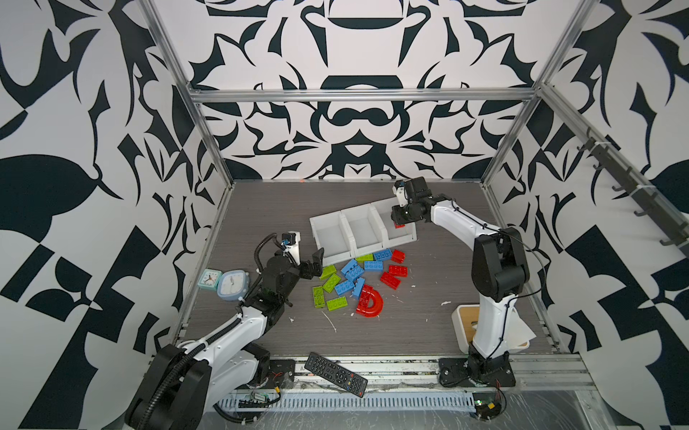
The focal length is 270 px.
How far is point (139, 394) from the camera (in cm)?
41.7
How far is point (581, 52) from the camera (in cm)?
79.3
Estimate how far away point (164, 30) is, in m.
0.803
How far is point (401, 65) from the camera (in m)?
0.894
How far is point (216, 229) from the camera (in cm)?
112.2
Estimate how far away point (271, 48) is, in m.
0.850
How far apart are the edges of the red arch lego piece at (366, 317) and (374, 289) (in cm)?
9.0
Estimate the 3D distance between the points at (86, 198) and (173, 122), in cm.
40.0
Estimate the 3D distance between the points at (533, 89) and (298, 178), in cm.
97.0
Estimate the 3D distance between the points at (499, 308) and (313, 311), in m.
0.531
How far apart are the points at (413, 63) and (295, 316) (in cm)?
90.6
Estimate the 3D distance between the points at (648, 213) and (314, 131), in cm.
98.5
